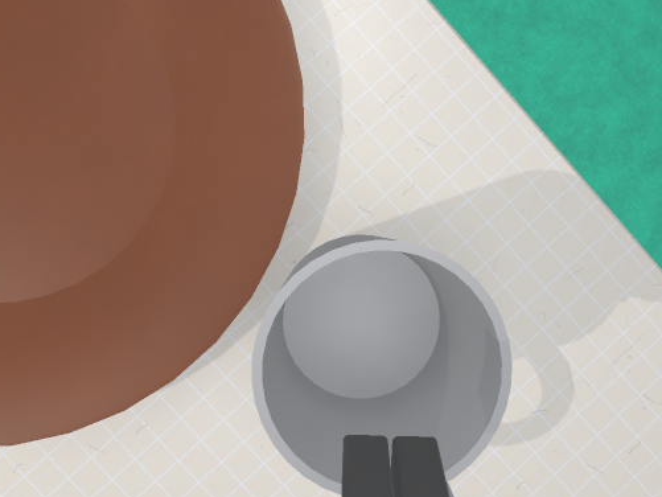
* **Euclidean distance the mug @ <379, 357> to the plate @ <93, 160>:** 151 millimetres.
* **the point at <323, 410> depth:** 204 millimetres.
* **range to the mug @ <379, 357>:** 230 millimetres.
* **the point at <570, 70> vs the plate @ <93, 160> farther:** The point at <570, 70>.
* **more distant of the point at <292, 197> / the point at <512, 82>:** The point at <512, 82>.
